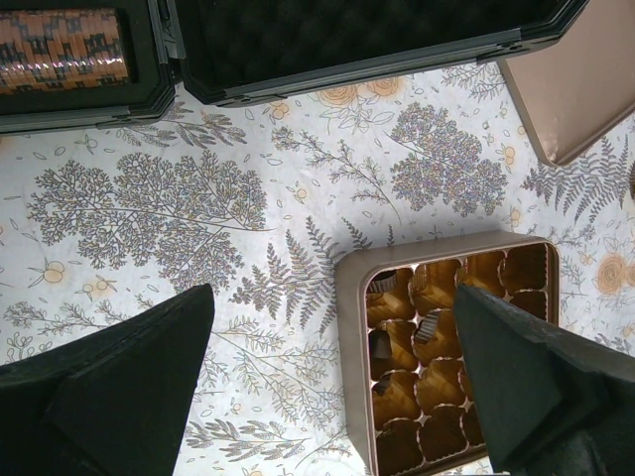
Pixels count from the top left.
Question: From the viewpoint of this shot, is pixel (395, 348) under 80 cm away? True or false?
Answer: True

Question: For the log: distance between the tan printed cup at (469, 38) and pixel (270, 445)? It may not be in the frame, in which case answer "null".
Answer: null

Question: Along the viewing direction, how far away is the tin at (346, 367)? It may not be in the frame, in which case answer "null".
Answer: By my estimate, the tin at (346, 367) is 35.3 cm from the camera.

